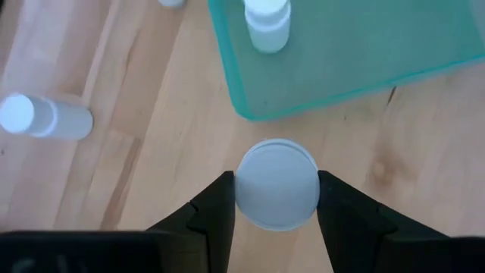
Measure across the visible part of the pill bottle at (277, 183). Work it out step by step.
Physical size ≈ 3.5 cm
Endpoints: (277, 138), (277, 230)
Size in the image = 230 - 138 = 92 px
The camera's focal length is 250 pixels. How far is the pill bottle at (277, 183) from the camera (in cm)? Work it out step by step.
Depth = focal length × physical size / size in the image = 250 × 3.5 / 92 = 9.5 cm
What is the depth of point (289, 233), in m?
0.240
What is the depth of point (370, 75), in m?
0.243
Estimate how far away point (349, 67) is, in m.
0.246
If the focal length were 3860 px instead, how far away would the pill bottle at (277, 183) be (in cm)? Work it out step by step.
Depth = focal length × physical size / size in the image = 3860 × 3.5 / 92 = 146.8 cm
